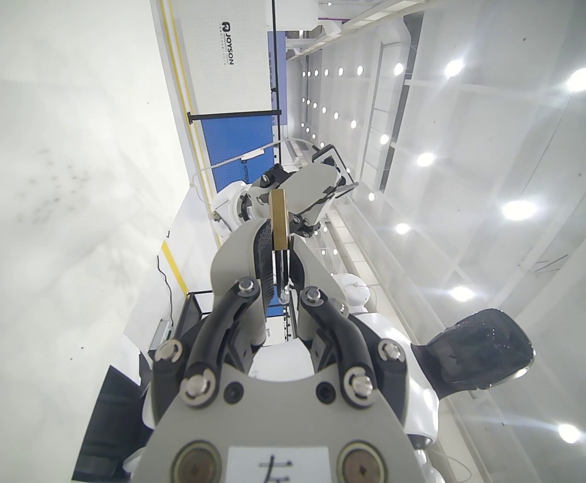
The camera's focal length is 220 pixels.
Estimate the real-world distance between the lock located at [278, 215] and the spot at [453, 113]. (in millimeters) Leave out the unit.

6146

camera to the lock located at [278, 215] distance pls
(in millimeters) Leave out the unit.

121

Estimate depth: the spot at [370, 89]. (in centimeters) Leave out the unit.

597.7

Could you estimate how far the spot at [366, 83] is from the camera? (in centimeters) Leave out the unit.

613.3

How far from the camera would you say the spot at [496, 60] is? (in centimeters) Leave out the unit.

342.3

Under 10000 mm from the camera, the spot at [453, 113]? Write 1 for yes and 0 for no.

1

